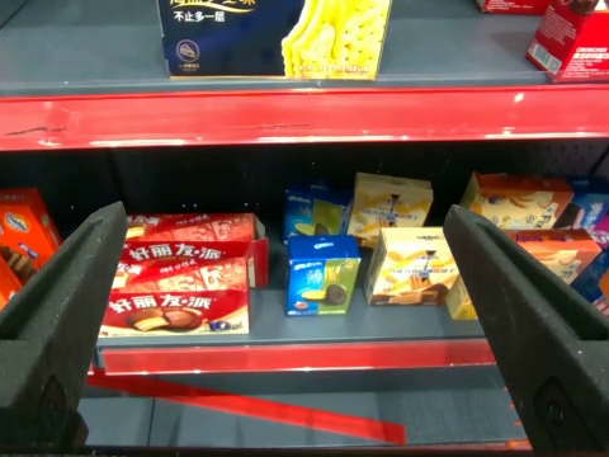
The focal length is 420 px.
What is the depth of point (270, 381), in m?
0.946
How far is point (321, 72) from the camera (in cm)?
32.3
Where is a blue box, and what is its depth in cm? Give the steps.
Location: (325, 255)
Edge pixels: (289, 275), (357, 275)
Apparent size = 357 - 289 = 68 px
Real size ≈ 9.7 cm
Depth = focal length * real size / apparent size = 420 * 9.7 / 68 = 59.9 cm
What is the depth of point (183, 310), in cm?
58.3
